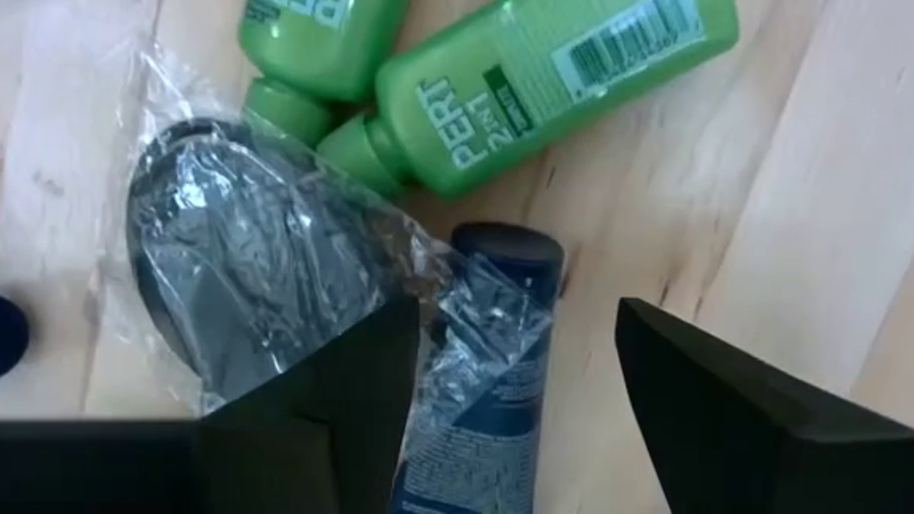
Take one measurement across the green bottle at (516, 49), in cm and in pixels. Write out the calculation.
Physical size ≈ 3.4 cm
Opposite edges: (491, 3), (563, 135)
Size in the image = √((563 - 491)² + (135 - 3)²) = 150 px
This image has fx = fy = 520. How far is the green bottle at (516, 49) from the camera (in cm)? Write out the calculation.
Depth = focal length · physical size / size in the image = 520 · 3.4 / 150 = 11.8 cm
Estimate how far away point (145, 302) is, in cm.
13.2
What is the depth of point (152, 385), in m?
0.172
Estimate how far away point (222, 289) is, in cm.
12.6
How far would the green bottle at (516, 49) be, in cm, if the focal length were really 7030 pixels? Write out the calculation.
Depth = focal length · physical size / size in the image = 7030 · 3.4 / 150 = 159.3 cm
